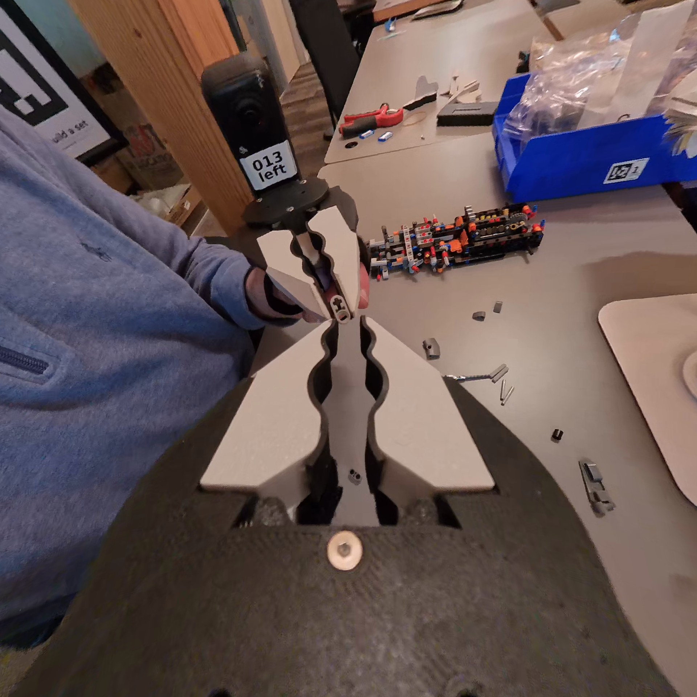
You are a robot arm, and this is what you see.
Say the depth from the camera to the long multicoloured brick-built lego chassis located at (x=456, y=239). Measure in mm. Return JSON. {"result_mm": 444}
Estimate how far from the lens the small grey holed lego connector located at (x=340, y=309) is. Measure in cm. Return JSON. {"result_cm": 16.0}
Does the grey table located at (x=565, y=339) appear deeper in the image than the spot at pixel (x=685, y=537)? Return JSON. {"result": true}
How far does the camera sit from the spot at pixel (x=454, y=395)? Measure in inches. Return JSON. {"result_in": 3.4}
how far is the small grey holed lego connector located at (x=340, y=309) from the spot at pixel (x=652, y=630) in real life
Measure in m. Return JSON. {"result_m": 0.321}
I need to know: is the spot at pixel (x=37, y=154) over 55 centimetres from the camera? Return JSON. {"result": false}
